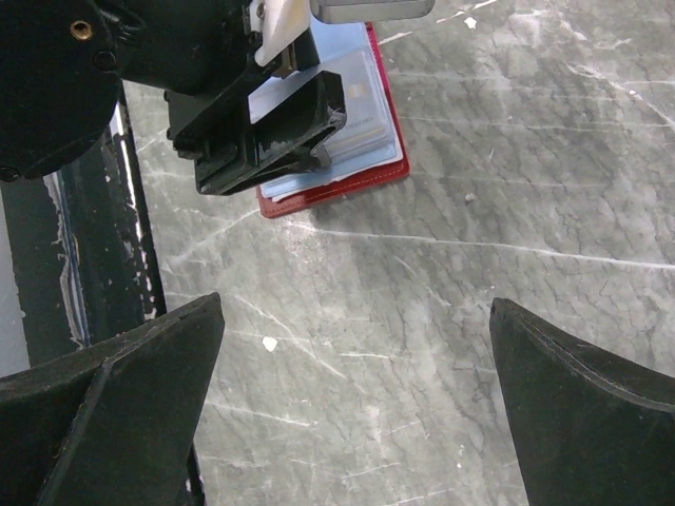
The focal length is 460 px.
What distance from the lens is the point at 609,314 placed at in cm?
24.8

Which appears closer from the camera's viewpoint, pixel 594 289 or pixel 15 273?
pixel 594 289

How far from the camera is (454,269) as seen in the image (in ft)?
0.905

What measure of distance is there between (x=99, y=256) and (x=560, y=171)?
328 mm

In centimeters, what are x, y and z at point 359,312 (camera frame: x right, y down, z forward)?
(1.4, 3.8, 29.2)

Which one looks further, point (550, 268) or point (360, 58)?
point (360, 58)

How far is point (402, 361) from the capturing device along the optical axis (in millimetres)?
282

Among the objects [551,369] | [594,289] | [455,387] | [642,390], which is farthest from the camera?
[455,387]

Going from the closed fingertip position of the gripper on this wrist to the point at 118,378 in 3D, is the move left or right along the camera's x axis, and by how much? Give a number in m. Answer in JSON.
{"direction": "left", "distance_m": 0.048}

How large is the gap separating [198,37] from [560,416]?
0.176 m

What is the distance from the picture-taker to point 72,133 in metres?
0.113

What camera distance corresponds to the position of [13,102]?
103 mm

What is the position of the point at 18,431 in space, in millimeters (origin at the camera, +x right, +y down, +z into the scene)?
(-45, 25, 68)

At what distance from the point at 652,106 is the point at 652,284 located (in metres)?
0.101

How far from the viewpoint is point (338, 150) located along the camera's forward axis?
287mm

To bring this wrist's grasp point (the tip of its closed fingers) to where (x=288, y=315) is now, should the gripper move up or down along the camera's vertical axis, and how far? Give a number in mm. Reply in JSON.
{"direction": "down", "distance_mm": 24}

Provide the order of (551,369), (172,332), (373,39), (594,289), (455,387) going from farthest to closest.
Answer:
(373,39)
(455,387)
(594,289)
(172,332)
(551,369)

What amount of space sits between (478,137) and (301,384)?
0.634 feet

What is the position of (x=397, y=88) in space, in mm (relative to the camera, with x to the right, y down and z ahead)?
(39, -107, 294)

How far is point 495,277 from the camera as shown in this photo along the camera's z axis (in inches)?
10.55

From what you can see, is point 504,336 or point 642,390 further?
point 504,336

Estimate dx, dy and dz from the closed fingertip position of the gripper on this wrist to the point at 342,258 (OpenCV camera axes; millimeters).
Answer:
(-2, -14, 149)

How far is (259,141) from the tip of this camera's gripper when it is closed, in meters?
0.099

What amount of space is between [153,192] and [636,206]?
12.63 inches

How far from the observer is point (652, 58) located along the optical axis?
0.814ft

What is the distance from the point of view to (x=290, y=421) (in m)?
0.302

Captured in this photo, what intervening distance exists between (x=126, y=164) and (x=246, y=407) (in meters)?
0.200
